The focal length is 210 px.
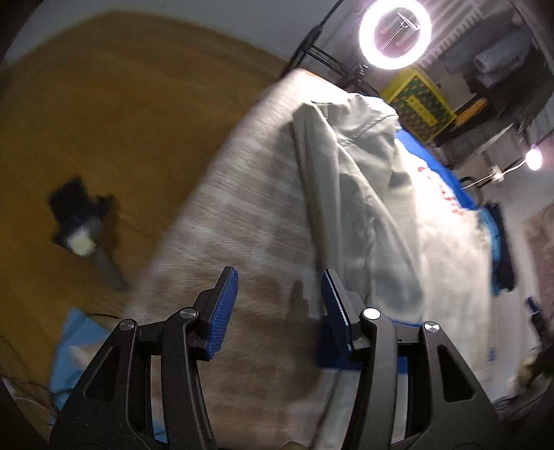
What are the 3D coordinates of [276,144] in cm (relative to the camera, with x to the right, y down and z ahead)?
(-0.2, -8.4, 22.9)

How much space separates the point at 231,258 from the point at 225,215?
0.034 metres

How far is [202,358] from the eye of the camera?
62mm

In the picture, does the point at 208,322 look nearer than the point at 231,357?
Yes

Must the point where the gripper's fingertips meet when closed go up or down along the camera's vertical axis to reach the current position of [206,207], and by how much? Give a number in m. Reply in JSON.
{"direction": "up", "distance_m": 0.044}

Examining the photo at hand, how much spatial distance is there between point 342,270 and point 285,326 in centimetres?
6.3

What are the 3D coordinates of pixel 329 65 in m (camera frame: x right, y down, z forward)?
(0.232, -0.695, 0.759)

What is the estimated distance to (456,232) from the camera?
34.9cm

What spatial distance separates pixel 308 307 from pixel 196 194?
0.131m

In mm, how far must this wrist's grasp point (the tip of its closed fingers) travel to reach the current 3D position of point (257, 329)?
50

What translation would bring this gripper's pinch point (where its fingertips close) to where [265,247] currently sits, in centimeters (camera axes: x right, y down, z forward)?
(-1.0, -1.2, 4.3)

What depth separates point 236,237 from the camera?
0.164 m

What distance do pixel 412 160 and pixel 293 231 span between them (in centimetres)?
35.8

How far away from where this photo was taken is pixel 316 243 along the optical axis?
0.187m

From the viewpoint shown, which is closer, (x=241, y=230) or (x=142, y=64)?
(x=241, y=230)

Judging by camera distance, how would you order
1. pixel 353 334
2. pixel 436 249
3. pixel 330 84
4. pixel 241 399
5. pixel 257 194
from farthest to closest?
pixel 330 84, pixel 436 249, pixel 257 194, pixel 241 399, pixel 353 334

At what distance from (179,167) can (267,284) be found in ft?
1.524

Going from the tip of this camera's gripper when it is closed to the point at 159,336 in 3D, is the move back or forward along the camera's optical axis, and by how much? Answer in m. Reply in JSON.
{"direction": "back", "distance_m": 0.067}

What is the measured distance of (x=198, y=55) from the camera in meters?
0.755

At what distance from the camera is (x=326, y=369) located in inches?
5.64

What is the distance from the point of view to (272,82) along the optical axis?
882 mm

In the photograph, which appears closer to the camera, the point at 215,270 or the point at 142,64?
the point at 215,270

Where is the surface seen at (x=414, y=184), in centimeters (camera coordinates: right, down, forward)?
(24.7, -6.3, 32.4)

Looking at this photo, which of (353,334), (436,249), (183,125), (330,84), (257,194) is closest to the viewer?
(353,334)

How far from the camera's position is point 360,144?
0.831ft

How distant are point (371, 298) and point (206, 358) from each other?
136 millimetres

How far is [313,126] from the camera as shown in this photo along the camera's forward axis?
212 mm
